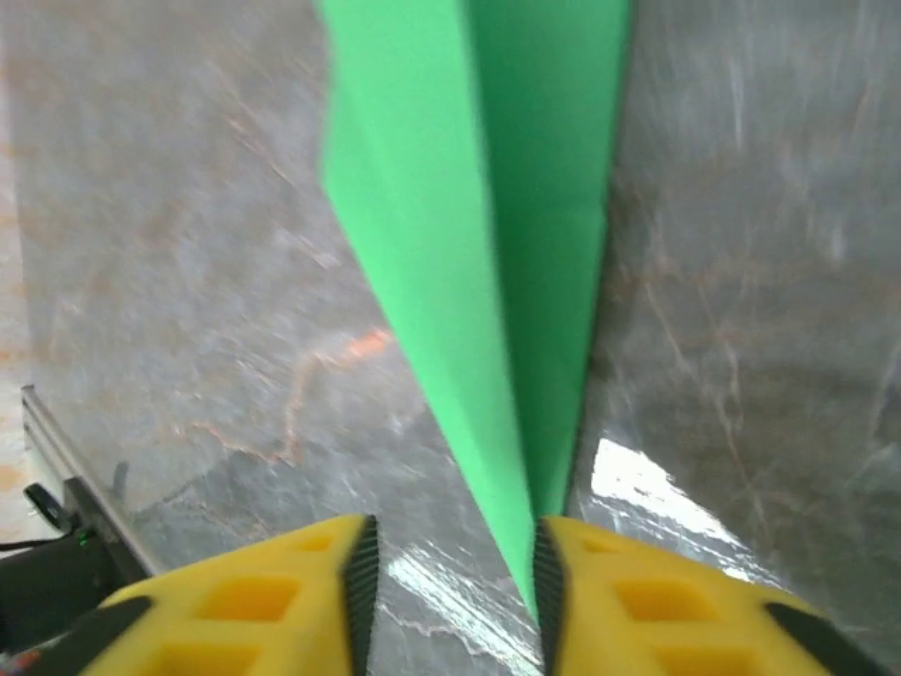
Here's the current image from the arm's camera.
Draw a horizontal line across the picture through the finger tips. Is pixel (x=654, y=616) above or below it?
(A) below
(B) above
A
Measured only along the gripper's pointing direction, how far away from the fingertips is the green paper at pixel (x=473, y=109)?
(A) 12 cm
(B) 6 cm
B
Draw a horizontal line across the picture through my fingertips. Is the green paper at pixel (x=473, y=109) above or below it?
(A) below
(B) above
B
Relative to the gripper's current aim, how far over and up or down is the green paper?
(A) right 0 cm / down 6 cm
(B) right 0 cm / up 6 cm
B
